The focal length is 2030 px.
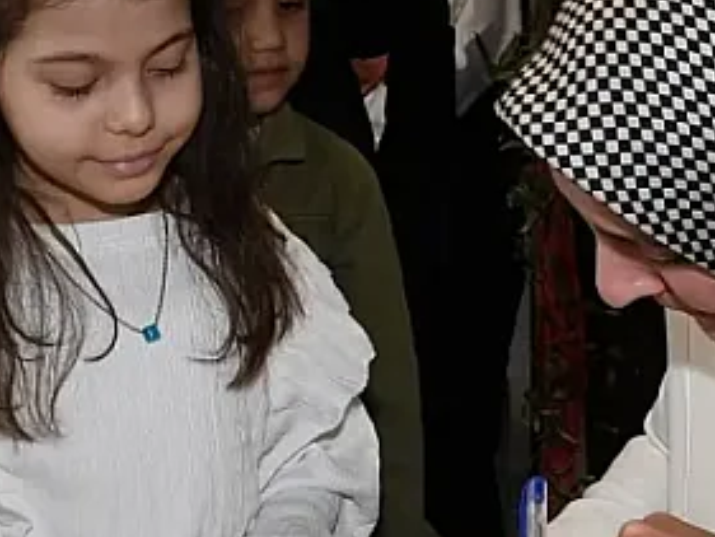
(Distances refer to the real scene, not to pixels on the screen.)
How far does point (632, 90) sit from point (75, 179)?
0.72m

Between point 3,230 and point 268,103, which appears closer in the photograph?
point 3,230

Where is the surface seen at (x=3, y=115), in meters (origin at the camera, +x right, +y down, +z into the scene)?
(-0.35, -0.15, 2.05)

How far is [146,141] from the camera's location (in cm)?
198

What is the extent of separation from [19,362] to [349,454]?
0.37m

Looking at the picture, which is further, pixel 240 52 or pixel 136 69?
pixel 240 52

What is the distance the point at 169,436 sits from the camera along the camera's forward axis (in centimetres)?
204

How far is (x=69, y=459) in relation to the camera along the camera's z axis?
2.00 m

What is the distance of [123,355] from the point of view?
2040 mm

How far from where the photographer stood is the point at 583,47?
4.96ft

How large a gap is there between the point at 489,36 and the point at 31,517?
1775mm

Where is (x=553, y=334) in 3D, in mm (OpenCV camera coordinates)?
(368, 124, 3803)

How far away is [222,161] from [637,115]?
2.50 ft

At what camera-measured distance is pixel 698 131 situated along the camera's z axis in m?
1.45

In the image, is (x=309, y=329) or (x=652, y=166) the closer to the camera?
(x=652, y=166)

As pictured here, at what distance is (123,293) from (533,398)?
186 cm

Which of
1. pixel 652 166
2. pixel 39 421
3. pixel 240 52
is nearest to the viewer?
pixel 652 166

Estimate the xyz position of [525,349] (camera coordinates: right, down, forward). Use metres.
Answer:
(0.32, 0.16, 3.86)

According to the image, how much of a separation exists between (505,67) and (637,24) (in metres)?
2.03

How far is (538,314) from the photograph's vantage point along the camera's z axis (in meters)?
3.80

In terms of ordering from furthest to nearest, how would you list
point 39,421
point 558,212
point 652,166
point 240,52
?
point 558,212, point 240,52, point 39,421, point 652,166

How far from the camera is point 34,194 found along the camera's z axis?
208 cm

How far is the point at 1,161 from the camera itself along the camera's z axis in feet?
6.77
